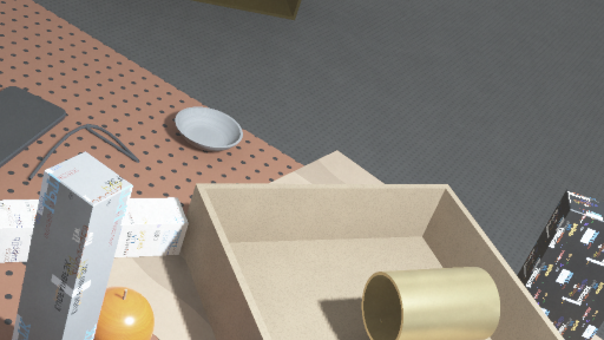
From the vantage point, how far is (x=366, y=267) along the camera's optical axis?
97.1 centimetres

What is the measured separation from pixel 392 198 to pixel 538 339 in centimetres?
21.3

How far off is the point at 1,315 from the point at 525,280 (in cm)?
50.9

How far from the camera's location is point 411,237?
1.038 metres

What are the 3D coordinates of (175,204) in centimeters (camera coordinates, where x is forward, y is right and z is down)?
(89.2, -12.5, 3.4)

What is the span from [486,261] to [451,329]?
146 millimetres

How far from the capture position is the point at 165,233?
87.5 cm

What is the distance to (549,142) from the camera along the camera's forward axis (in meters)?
2.742

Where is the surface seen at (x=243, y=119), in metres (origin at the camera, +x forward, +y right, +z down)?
(2.322, -0.150, -0.129)

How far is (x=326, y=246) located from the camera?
979 millimetres

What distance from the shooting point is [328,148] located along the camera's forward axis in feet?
7.665

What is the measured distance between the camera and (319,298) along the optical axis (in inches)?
35.78

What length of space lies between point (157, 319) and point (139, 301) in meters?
0.071

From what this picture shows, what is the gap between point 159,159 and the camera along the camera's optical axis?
1.018 m
